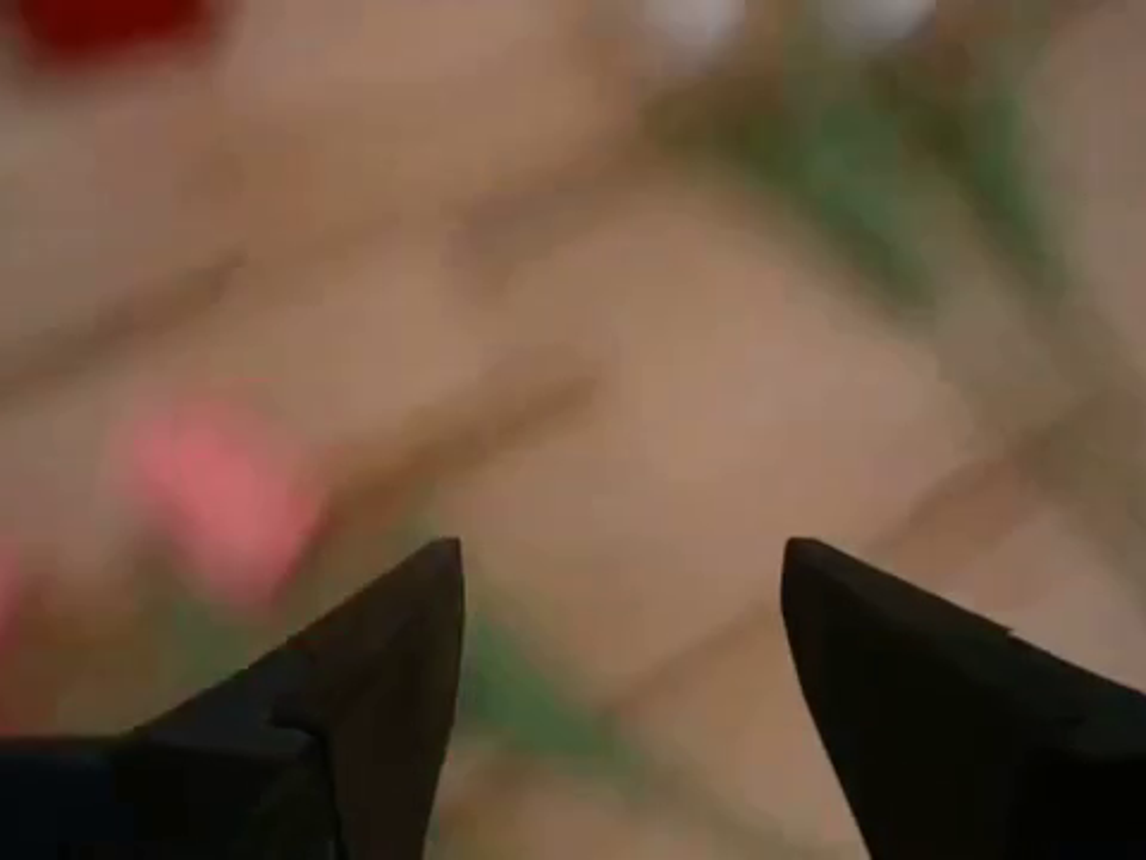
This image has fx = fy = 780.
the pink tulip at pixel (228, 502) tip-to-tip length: 5.2 centimeters
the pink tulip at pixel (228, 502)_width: 3.5 centimeters
